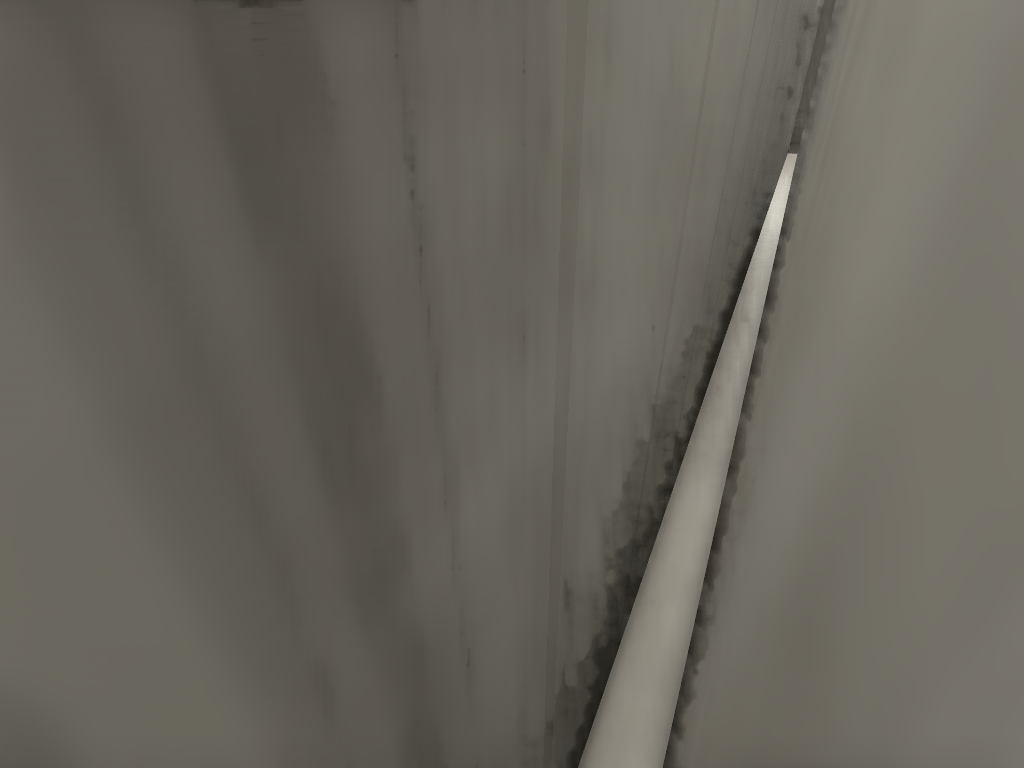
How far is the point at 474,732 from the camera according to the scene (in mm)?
299

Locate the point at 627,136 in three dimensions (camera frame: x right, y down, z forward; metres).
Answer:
(0.070, -0.150, 0.308)

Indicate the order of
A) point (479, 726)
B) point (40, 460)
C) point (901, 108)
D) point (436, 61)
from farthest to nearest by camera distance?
point (479, 726) → point (901, 108) → point (436, 61) → point (40, 460)

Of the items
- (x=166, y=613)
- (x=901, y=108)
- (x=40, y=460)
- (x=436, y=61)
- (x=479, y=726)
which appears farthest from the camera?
(x=479, y=726)

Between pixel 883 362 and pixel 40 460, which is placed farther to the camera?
pixel 883 362

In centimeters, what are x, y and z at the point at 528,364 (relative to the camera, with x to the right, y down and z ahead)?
(0.8, -0.9, 24.7)

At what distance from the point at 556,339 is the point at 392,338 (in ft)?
0.459

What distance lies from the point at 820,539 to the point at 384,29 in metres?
0.164

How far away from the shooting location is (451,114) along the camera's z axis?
15.0cm

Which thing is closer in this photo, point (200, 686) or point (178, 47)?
point (178, 47)

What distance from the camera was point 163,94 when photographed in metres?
0.082

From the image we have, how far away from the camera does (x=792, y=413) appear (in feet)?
0.827

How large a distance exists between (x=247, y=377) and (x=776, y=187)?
18.972ft

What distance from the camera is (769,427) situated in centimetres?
36.9

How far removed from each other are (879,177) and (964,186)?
0.103 meters

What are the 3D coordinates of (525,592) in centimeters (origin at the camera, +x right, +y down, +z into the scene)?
(0.9, 13.5, 32.9)

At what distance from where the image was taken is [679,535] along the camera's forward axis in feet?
3.992

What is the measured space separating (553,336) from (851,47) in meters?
0.514

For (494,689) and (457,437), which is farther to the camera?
(494,689)

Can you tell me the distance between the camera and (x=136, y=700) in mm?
101

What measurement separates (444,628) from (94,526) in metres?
0.169

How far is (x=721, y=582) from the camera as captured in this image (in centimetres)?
47.9

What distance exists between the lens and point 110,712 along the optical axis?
9.7 centimetres
